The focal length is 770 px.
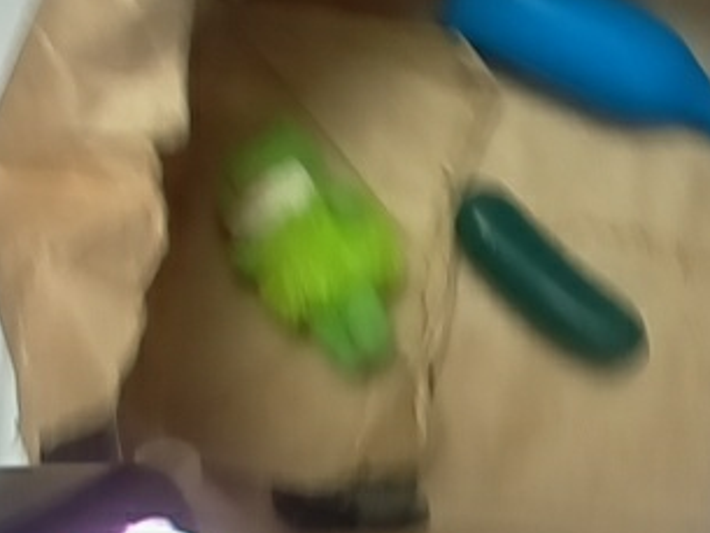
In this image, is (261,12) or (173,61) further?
(261,12)

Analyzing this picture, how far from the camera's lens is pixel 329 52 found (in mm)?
259

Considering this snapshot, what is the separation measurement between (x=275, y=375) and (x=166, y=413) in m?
0.038

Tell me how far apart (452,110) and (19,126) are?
0.448 feet

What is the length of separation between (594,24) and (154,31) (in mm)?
134

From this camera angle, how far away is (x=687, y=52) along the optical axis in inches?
8.99

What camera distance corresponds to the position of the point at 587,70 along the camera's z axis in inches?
8.99

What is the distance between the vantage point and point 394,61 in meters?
0.255

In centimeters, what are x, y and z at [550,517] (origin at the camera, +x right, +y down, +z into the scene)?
(6.3, 8.3, 24.8)

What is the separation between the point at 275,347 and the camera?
25.6cm

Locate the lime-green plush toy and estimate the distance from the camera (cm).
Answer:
(313, 245), 22.6 cm

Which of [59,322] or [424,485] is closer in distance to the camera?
[59,322]

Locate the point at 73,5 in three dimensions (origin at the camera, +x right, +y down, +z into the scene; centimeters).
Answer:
(-5.4, -5.0, 15.1)

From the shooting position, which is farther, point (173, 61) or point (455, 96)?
point (455, 96)

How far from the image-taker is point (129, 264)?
0.524ft

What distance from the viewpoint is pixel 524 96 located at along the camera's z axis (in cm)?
25.5

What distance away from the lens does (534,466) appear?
24.9cm

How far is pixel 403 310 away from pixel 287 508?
0.074 m

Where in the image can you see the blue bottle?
(597,45)

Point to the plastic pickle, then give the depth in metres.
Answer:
(552, 280), 0.232 metres
